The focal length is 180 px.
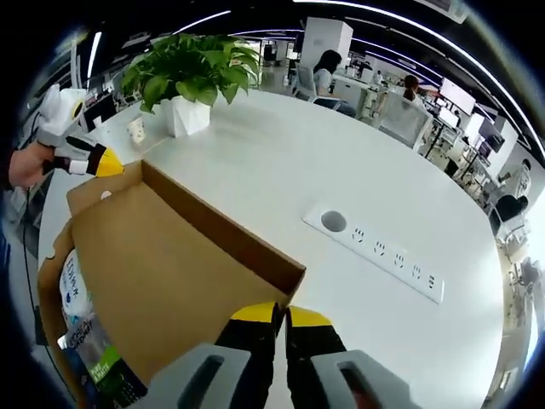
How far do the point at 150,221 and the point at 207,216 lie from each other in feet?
0.306

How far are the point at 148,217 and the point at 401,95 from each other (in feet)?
6.456

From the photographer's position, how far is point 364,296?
0.204 meters

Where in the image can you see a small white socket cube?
(136, 129)

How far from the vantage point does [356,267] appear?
0.229 m

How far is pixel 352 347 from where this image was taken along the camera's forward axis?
16.2 cm

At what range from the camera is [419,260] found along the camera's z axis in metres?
0.243

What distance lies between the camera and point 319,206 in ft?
0.958

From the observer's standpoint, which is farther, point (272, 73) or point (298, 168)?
point (272, 73)

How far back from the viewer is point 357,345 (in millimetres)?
163

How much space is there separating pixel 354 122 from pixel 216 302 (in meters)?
0.751

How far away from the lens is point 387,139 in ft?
1.816

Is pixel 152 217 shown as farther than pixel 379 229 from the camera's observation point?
No

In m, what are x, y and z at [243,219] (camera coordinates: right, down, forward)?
(-0.054, -0.001, 0.261)

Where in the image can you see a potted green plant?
(192, 77)

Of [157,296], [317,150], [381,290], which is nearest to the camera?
[157,296]

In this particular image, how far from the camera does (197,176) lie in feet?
1.017

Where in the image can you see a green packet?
[98,358]

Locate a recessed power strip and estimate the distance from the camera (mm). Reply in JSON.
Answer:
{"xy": [379, 251], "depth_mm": 248}

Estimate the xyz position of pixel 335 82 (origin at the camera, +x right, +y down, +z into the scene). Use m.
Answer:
(0.812, -2.042, 1.983)

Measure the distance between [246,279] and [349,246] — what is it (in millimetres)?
161
